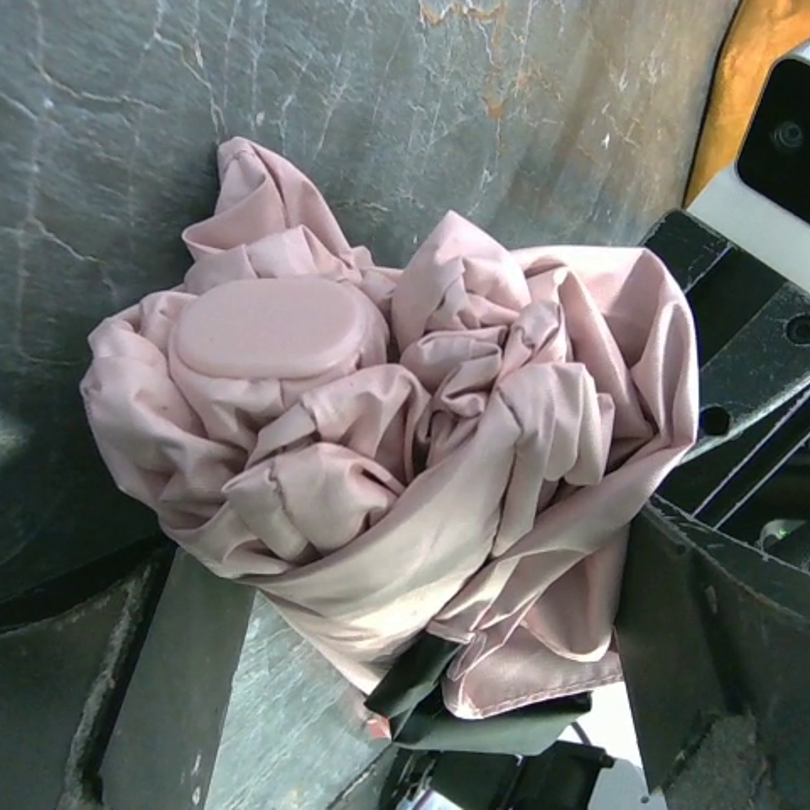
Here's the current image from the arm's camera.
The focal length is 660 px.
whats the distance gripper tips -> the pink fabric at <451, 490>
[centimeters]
About 6.3 centimeters
